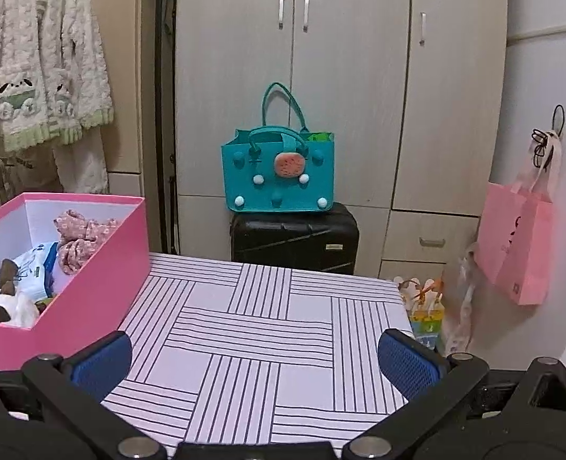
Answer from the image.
direct distance the bag at (278, 170)–the suitcase at (296, 238)	19.0 cm.
the bag at (278, 170) distance to camera	101.2 cm.
estimated depth of the surface at (22, 203)	48.2 cm.
range the surface at (338, 114) to the surface at (22, 203)	91.5 cm.
range delta the surface at (338, 114) minus the surface at (176, 388)	80.9 cm.
